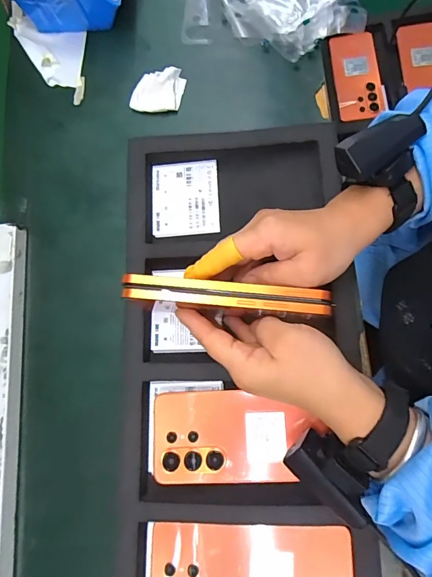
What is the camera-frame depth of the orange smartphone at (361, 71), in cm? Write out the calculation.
Opposite edges: (349, 34), (364, 120)
True size across the line of sight ≈ 15.6 cm
Size in the image = √((364 - 349)² + (120 - 34)²) = 87 px
Focal length ≈ 390 px
Distance from the camera = focal length · true size / size in the image = 390 · 15.6 / 87 = 69.9 cm
